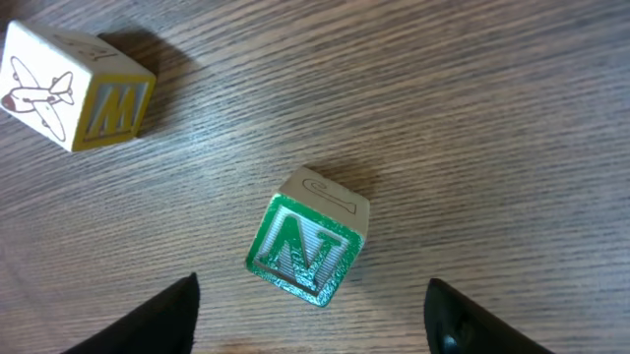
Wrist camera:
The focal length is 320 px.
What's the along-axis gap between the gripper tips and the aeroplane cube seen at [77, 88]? Approximately 2.8 centimetres
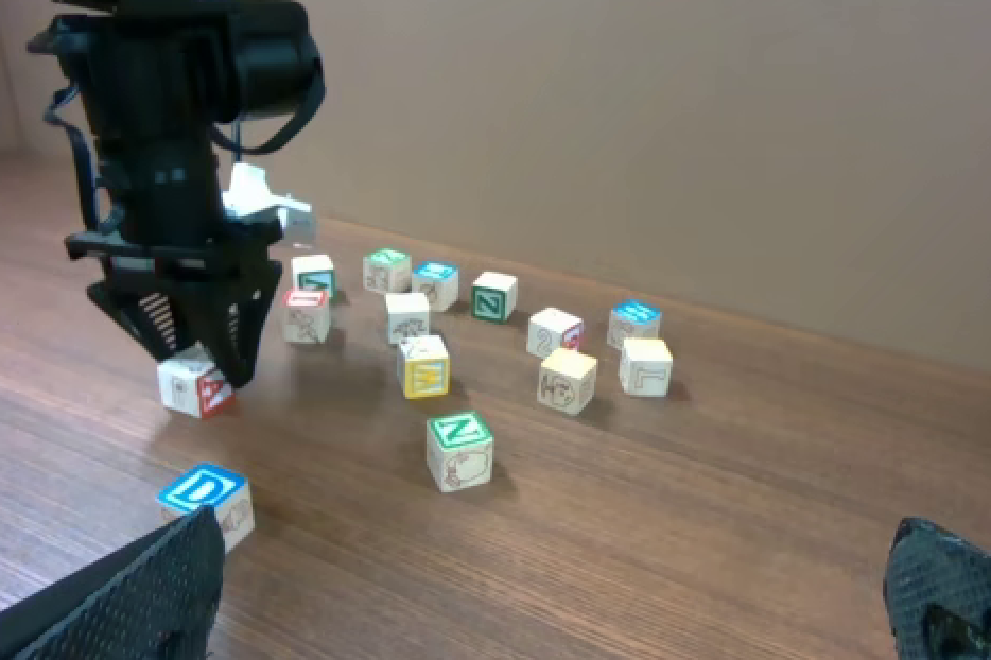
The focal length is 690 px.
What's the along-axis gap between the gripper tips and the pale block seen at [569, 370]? Approximately 32.2 centimetres
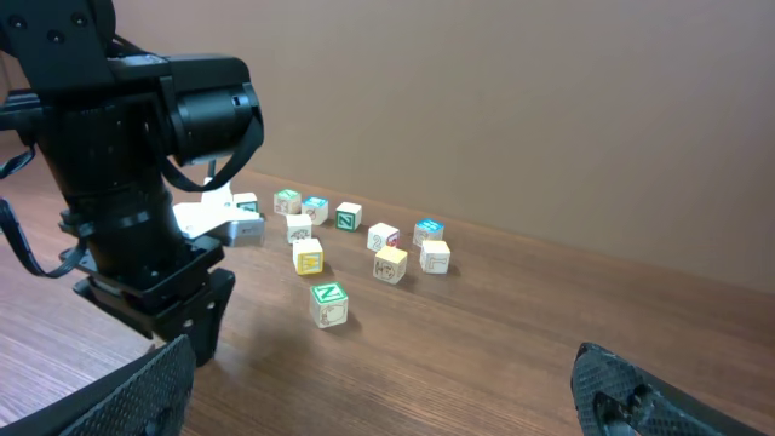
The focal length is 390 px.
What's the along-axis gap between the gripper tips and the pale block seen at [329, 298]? Approximately 23.5 centimetres
